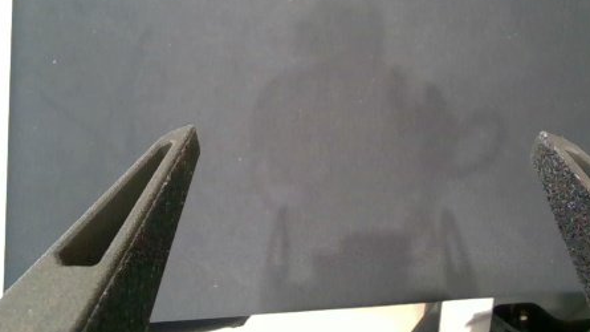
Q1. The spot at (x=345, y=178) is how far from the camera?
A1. 28.8 centimeters

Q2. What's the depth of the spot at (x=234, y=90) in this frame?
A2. 30.7 centimeters

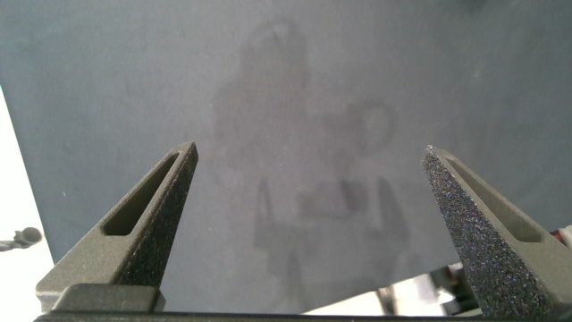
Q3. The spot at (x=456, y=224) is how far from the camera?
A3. 9.9 centimeters

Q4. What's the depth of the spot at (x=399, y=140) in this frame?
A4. 25.8 centimeters

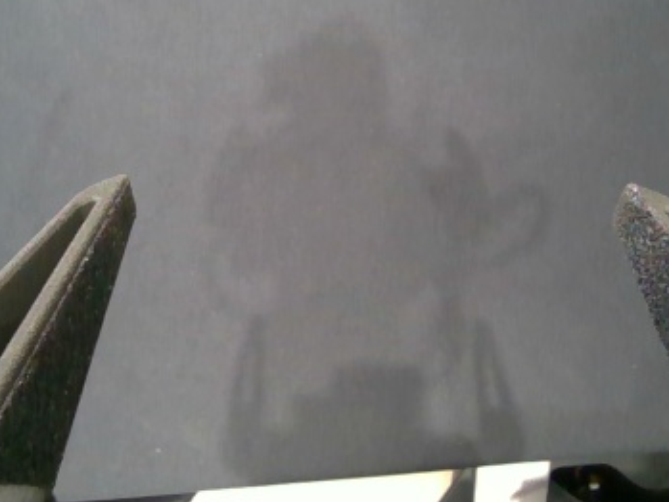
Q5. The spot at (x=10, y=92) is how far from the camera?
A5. 32.6 centimeters

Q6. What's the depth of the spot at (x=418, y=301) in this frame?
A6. 30.3 centimeters

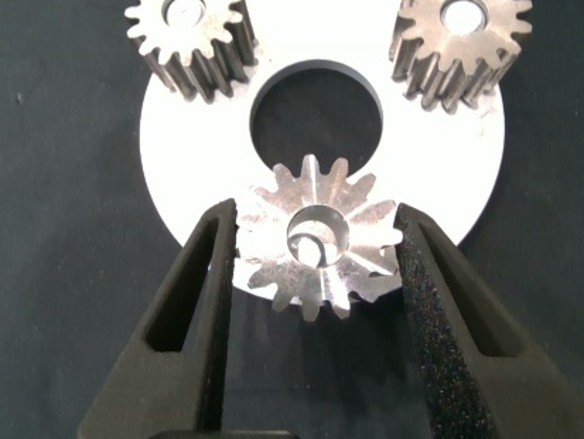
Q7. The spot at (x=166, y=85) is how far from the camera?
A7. 17.6 centimeters

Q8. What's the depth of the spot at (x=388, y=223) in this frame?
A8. 11.7 centimeters

